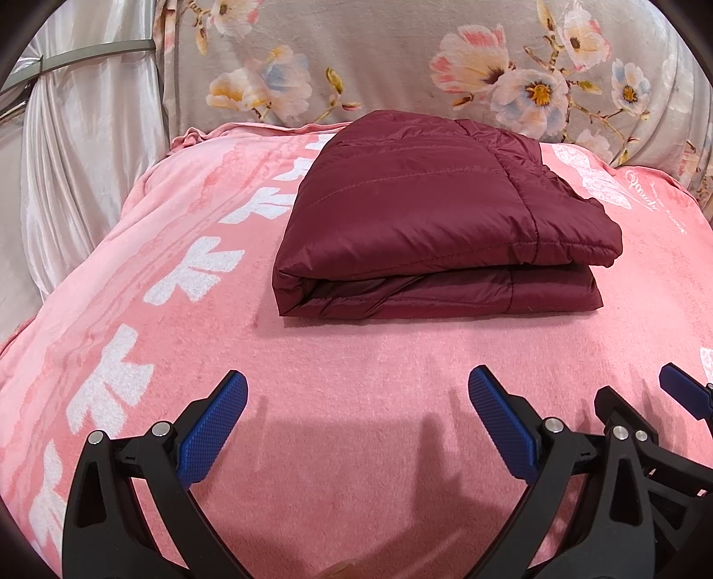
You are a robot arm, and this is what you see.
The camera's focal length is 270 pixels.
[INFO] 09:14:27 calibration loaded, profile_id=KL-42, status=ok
Question: What is the Euclidean distance between the grey floral cloth at x=401, y=58 and the spot at x=451, y=183 in inches? Number only.
Answer: 19.4

Question: Estimate the camera's range to the spot at x=524, y=258. In inches, please. Number only.
Answer: 5.3

Question: How far is the grey floral cloth at x=401, y=58 from where the picture was taken in inches? Number only.
Answer: 16.3

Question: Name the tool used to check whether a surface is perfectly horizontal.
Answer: A spirit level

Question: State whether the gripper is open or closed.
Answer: Open

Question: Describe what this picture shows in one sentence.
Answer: A folded dark red quilted item lies on a pink cloth with white bow-like shapes, with a floral fabric behind it and black gripper parts with blue pads in the foreground.

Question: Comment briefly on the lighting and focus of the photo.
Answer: Evenly lit, mostly sharp, soft shadows

Question: does the camera sit more than 3.4 in from the pink blanket at x=357, y=365
Return a boolean.
Answer: true

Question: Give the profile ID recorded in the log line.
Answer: The profile ID is KL-42.

